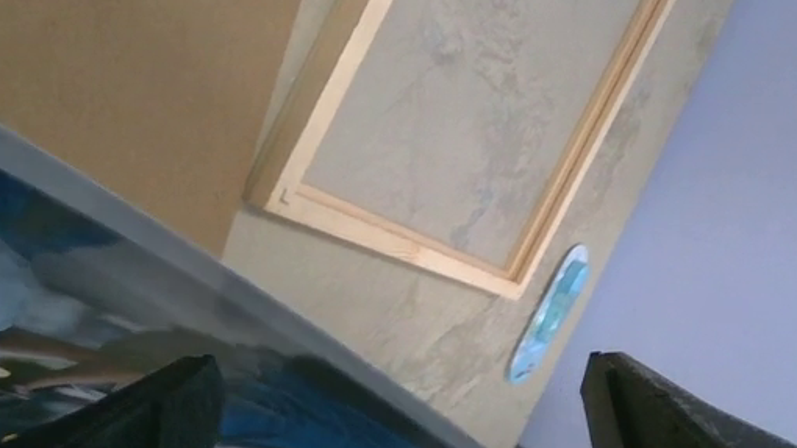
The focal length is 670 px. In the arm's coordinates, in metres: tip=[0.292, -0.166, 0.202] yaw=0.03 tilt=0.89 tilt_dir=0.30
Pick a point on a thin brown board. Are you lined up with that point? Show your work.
Thin brown board: at (86, 13)
Where the gripper would land, going straight down: (25, 124)
Offset right in the image: about 0.032 m
Offset up in the image: about 0.033 m
Image right, in the arm's axes = (cos(yaw), sin(yaw)) = (cos(0.03), sin(0.03)) = (1.000, 0.030)
Image up, in the arm's axes = (-sin(yaw), cos(yaw)) = (-0.030, 1.000)
Move = offset right * image right + offset up * image up = 0.032 * (1.000, 0.030) + 0.033 * (-0.030, 1.000) = (0.031, 0.034) m
Target = tip + move = (0.292, -0.166) + (0.031, 0.034) = (0.323, -0.132) m
Length of the move = sqrt(0.031^2 + 0.034^2) = 0.046 m
Lined up (within 0.02 m)? 0.046 >= 0.02, so no
